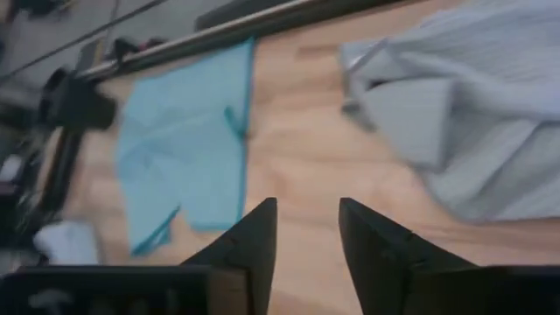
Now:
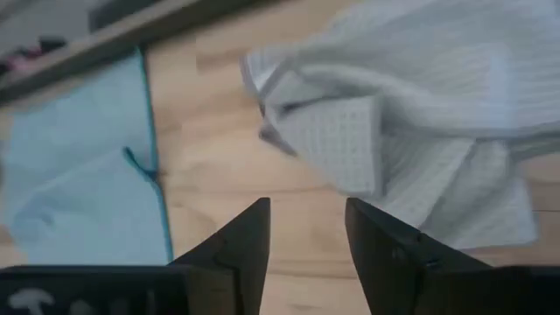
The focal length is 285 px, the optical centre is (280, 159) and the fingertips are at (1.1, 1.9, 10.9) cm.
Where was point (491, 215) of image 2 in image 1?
[545, 189]
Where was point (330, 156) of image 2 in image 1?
[402, 125]
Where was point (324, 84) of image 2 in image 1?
[408, 68]
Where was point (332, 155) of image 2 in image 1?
[405, 124]
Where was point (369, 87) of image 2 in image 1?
[446, 73]
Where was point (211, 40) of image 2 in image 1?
[315, 35]
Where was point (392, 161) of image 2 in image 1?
[457, 136]
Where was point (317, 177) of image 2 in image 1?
[384, 147]
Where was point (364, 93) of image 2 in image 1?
[441, 77]
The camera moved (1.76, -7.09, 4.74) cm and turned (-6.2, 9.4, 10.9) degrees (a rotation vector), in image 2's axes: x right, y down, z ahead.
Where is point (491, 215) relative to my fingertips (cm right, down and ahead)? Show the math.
In image 1: (545, 189)
Lens distortion: small
With the camera's turn undone = (545, 189) rotated by (6.2, -9.4, -10.9) degrees = (468, 116)
Disparity in y = 116 - 215 = -99 px
Pixels from centre = 116 - 159 = -43 px
Depth = (focal length * move down - pixels from centre * move ahead) / disparity = (285 * (-7.09) - (-43) * 4.74) / (-99) = (-2020.65 - (-203.82)) / (-99) = -1816.83 / (-99) = 18.4 cm
Right of the camera: about 13.8 cm
Down from the camera: about 3.7 cm
Offset = (right, down, depth) - fingertips = (13.8, 3.7, 18.4) - (1.1, 1.9, 10.9) = (12.7, 1.8, 7.5) cm
Would the fingertips close on that exact spot? no
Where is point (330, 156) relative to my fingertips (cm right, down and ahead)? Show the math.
In image 1: (402, 125)
Lens distortion: small
With the camera's turn undone = (402, 125) rotated by (6.2, -9.4, -10.9) degrees = (341, 78)
Disparity in y = 78 - 156 = -78 px
Pixels from centre = 78 - 159 = -81 px
Depth = (focal length * move down - pixels from centre * move ahead) / disparity = (285 * (-7.09) - (-81) * 4.74) / (-78) = (-2020.65 - (-383.94)) / (-78) = -1636.71 / (-78) = 21.0 cm
Right of the camera = (x - centre x) * depth / focal length = (330 - 280) * 21.0 / 285 = 3.7 cm
Down from the camera = (y - centre y) * depth / focal length = (156 - 159) * 21.0 / 285 = -0.2 cm
Offset = (right, down, depth) - fingertips = (3.7, -0.2, 21.0) - (1.1, 1.9, 10.9) = (2.6, -2.1, 10.1) cm
Would the fingertips close on that exact spot? no
